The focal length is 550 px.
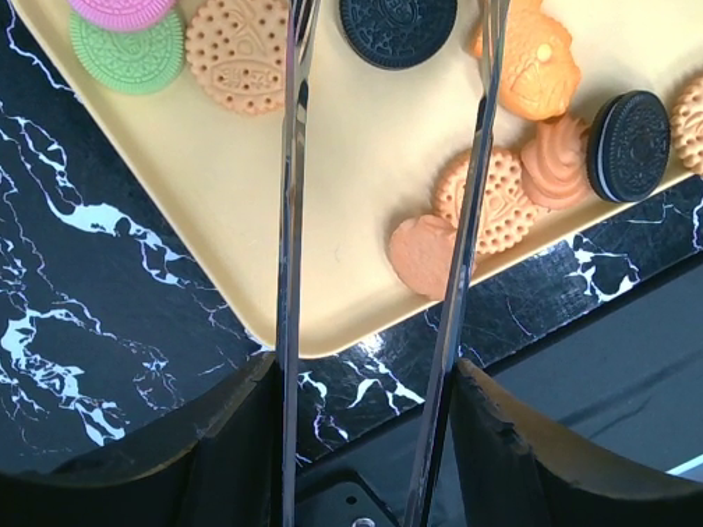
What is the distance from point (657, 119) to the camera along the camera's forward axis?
227 mm

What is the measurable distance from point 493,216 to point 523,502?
0.605 ft

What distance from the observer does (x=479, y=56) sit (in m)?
0.228

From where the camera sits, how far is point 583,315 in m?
0.281

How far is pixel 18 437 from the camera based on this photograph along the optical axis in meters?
0.303

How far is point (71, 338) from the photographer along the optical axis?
28.1 cm

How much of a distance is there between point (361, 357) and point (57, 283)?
15.6 cm

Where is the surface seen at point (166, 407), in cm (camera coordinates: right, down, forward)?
(-10.1, 7.9, 29.7)

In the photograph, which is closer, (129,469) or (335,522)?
(129,469)

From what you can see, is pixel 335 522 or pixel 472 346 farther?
pixel 335 522

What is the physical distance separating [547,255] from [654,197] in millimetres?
58

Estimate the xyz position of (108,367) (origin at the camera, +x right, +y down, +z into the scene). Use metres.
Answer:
(-0.128, 0.055, 0.288)

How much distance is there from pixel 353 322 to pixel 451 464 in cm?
11.2

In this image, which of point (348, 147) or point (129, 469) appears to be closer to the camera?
point (129, 469)

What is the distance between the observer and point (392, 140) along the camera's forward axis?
24.5cm

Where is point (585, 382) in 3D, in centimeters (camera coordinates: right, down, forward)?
(13.0, 6.6, 29.2)

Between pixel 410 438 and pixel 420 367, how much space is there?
0.153 ft

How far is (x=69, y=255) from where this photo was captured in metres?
0.266

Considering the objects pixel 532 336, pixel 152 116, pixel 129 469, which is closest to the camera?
pixel 129 469

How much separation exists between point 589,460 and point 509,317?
0.693 feet

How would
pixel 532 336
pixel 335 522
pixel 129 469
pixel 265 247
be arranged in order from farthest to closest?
1. pixel 335 522
2. pixel 532 336
3. pixel 265 247
4. pixel 129 469

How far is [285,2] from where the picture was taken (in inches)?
8.74

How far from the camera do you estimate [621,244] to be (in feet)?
0.876
